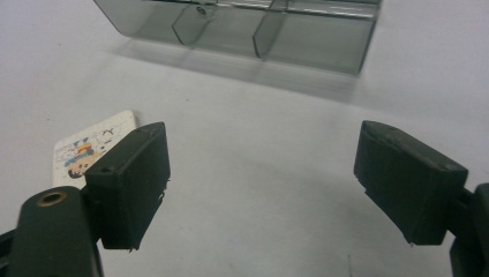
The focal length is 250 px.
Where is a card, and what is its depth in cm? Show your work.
Location: (87, 151)
Edges: (52, 184), (115, 114)
Apparent size = √((115 - 52)² + (184 - 114)²) = 94 px
Real size ≈ 5.5 cm
Distance = focal length × real size / apparent size = 250 × 5.5 / 94 = 14.6 cm
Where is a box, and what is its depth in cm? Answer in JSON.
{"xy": [242, 22], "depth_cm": 13.5}
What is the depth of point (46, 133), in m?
0.176
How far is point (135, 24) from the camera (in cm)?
17.5
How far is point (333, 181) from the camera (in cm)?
12.3
